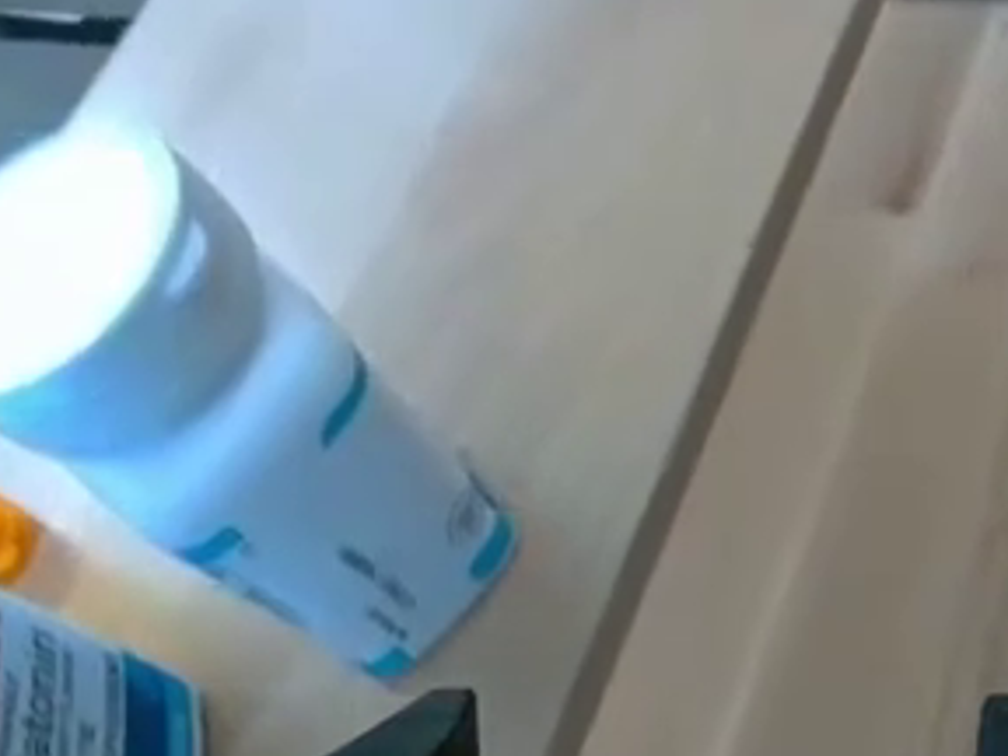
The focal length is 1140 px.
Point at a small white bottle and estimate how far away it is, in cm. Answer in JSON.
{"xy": [117, 334], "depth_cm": 12.4}
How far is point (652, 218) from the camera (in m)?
0.212
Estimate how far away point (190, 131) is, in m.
0.271
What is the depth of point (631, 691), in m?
0.338
